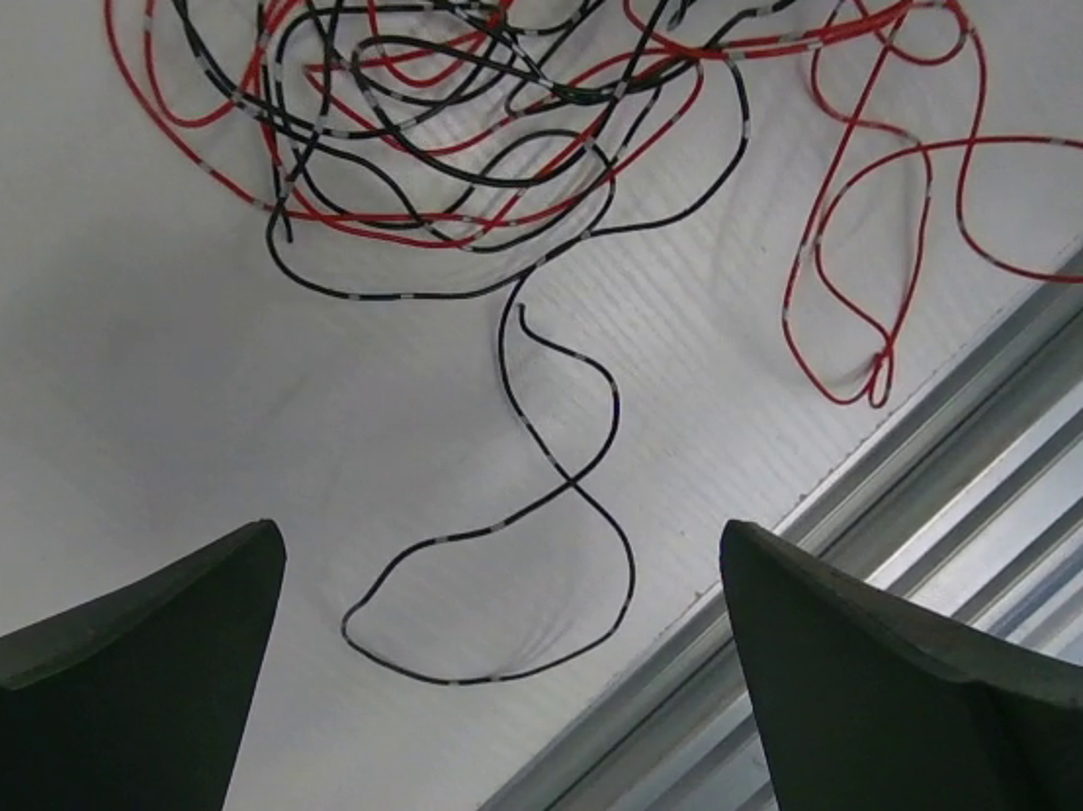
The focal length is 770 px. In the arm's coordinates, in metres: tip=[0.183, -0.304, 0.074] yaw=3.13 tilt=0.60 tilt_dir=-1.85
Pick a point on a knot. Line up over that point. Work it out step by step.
Knot: pixel (446, 129)
Spot straight below the gripper: (459, 443)
Offset right in the image ≈ -0.003 m
Offset up in the image ≈ 0.079 m
Image right, in the arm's axes = (cos(yaw), sin(yaw)) = (cos(3.13), sin(3.13)) = (-1.000, 0.012)
Image up, in the arm's axes = (-sin(yaw), cos(yaw)) = (-0.012, -1.000)
Move = offset right × image right + offset up × image up = -0.003 × (-1.000, 0.012) + 0.079 × (-0.012, -1.000) = (0.002, -0.079) m
Goal = tip + move = (0.183, -0.304) + (0.002, -0.079) = (0.185, -0.383) m
Length of the move = √(0.002² + (-0.079)²) = 0.079 m
Already lined up (within 0.02 m)? 0.079 ≥ 0.02, so no
